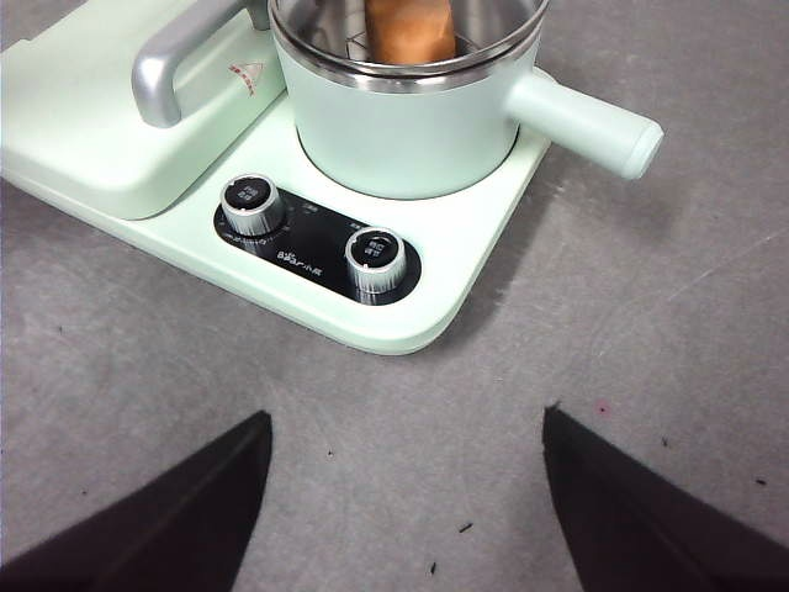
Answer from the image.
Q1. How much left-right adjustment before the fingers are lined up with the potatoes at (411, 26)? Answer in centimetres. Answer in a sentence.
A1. Lining my fingers up with the potatoes at (411, 26) takes a sideways move of 0.3 centimetres to the right.

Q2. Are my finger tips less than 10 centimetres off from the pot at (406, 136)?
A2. no

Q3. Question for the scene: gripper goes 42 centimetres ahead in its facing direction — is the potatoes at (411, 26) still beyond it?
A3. no

